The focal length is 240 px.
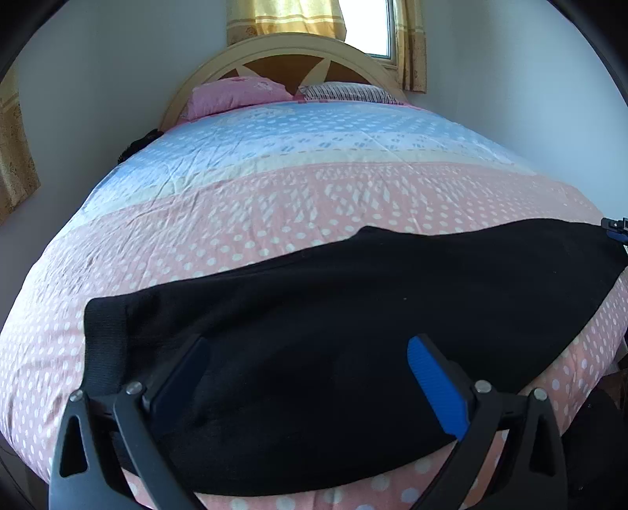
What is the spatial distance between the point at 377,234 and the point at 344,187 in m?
0.13

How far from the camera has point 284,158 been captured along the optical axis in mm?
382

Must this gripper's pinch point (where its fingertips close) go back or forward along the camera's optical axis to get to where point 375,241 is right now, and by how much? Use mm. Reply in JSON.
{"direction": "forward", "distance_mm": 56}

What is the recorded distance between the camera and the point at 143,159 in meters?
0.58

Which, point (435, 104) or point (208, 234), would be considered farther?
point (435, 104)

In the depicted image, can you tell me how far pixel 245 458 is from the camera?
91mm

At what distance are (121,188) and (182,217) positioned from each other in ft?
0.99

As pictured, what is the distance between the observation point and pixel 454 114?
1.65 m

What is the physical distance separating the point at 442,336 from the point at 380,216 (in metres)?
0.15

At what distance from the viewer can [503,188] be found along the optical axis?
0.999ft

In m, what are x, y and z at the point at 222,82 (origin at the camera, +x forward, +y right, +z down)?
(1.018, -0.486, -1.074)

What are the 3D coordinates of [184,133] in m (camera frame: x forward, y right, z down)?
(0.767, -0.495, -0.541)

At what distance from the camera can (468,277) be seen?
0.16 metres

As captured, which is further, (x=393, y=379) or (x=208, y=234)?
(x=208, y=234)

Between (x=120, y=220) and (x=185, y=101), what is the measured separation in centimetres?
161.1

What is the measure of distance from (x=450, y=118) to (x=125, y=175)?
2.55 meters

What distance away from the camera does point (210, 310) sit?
148 millimetres

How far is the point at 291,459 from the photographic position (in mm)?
90

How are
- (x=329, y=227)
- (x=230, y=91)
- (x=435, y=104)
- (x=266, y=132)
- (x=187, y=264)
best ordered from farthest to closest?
(x=435, y=104), (x=230, y=91), (x=266, y=132), (x=329, y=227), (x=187, y=264)

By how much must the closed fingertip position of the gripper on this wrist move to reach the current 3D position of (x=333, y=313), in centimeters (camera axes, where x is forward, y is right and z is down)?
(1.9, 1.7, -0.5)

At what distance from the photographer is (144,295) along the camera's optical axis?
14.2 cm

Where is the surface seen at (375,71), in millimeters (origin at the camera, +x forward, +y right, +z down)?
(1326, 526, -1509)

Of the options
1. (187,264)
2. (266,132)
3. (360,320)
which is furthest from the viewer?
(266,132)

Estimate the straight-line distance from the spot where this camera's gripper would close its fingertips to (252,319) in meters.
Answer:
0.04

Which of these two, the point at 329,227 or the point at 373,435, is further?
the point at 329,227

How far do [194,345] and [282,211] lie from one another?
19.9cm

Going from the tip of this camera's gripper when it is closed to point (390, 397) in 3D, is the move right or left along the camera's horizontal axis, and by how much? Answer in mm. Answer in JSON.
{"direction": "right", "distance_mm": 46}
